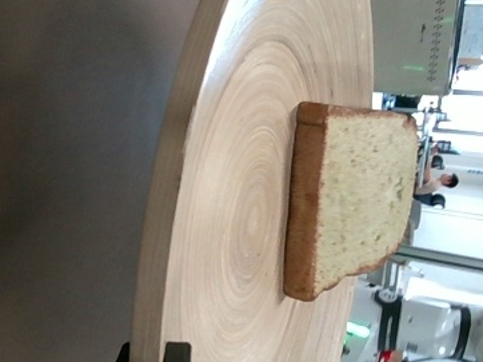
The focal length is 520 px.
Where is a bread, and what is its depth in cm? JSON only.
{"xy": [352, 174], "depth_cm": 29.3}
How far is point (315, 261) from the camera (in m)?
0.28
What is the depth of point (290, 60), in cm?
24.3
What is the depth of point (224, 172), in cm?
21.2
